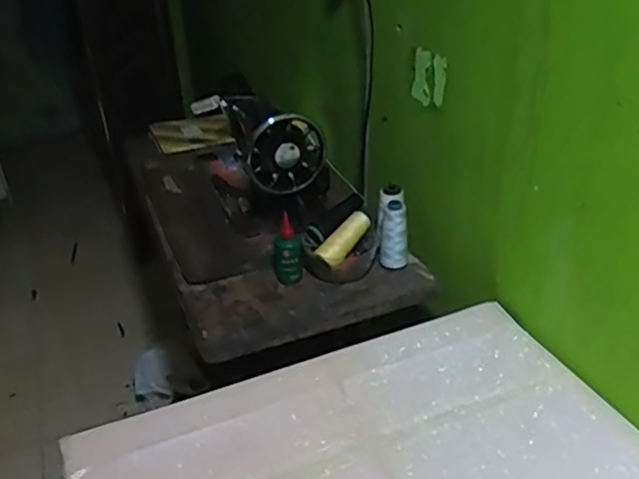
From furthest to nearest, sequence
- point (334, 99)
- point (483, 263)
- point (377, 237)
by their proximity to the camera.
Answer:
1. point (334, 99)
2. point (377, 237)
3. point (483, 263)

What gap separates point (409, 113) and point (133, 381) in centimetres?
126.1

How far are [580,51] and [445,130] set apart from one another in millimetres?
321

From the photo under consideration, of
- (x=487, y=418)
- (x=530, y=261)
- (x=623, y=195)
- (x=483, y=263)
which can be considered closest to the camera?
(x=623, y=195)

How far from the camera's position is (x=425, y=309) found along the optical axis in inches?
40.03

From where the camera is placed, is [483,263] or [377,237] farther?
[377,237]

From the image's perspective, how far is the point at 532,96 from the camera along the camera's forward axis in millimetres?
786

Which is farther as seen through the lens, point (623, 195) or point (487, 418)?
point (487, 418)

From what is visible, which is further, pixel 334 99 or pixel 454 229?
pixel 334 99

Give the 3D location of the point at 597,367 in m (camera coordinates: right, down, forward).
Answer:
(0.349, 0.161, 0.787)

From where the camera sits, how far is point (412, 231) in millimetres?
1110

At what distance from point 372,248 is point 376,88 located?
32.0cm

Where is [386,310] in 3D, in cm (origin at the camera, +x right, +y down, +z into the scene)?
(10.8, 11.5, 100.7)

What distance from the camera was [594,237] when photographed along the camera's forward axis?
28.31 inches

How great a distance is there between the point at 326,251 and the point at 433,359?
263mm

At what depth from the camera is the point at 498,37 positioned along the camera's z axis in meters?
0.832

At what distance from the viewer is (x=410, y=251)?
107.7cm

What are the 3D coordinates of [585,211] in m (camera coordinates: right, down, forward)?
(0.305, -0.033, 0.720)

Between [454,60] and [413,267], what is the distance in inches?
13.44

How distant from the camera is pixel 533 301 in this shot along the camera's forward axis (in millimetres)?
870

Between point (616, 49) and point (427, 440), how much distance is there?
47.6cm

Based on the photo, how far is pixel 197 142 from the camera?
5.198 ft

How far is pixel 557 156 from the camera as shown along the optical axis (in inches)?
29.90
